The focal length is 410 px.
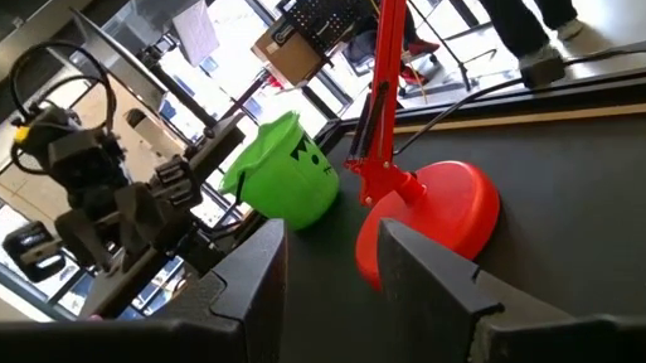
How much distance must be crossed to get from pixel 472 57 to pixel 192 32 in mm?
2293

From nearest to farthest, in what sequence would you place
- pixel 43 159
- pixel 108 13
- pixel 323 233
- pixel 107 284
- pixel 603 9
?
pixel 43 159 < pixel 323 233 < pixel 107 284 < pixel 603 9 < pixel 108 13

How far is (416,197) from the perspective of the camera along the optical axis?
1.336ft

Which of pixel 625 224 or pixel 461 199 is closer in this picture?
pixel 625 224

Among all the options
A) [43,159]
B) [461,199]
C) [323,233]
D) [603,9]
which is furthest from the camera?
[603,9]

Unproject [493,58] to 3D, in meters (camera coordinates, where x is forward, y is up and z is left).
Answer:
(2.756, 0.823, -1.130)

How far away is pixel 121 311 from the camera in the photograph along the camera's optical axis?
111.7 centimetres

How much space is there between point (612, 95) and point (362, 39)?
2.90 metres

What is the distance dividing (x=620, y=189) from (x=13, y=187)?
413.6 centimetres

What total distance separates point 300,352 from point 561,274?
0.25 m

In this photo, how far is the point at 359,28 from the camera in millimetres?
2699

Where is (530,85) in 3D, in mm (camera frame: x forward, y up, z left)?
(433, 101, -216)

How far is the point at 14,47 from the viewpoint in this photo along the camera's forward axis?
3.50 meters

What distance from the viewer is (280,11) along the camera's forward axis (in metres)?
2.54

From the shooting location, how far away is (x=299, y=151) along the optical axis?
1.874 ft

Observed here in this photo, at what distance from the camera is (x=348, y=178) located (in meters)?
0.64

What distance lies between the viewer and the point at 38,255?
1.243 feet

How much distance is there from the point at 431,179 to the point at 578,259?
159 mm

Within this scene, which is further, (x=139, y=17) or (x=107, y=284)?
(x=139, y=17)

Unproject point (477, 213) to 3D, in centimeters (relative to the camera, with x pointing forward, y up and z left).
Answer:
(34.3, -2.6, -12.6)

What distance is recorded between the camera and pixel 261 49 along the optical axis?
259.4 cm

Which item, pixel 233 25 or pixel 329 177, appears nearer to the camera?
pixel 329 177

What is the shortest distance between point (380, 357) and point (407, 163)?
273mm
